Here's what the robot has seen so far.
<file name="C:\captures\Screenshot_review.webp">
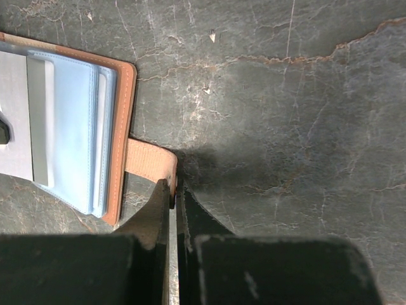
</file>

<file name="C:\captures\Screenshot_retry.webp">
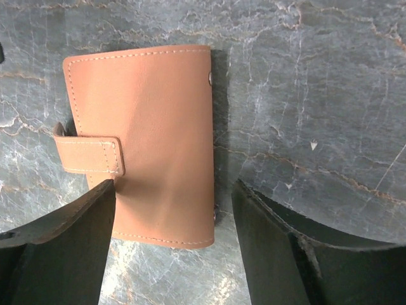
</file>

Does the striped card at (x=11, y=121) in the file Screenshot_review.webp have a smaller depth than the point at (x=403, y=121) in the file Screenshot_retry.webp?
no
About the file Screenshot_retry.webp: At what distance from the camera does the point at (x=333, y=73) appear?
12.9 centimeters
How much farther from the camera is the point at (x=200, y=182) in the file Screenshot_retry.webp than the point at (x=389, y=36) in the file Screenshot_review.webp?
3.7 centimeters
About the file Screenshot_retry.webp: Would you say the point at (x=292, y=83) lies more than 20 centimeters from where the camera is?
no
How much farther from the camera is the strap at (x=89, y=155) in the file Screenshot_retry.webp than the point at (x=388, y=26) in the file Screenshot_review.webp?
4.2 centimeters
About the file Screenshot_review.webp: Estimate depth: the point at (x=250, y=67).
12.3 centimeters
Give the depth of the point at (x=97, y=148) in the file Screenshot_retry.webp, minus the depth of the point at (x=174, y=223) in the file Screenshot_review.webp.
5.5 centimeters
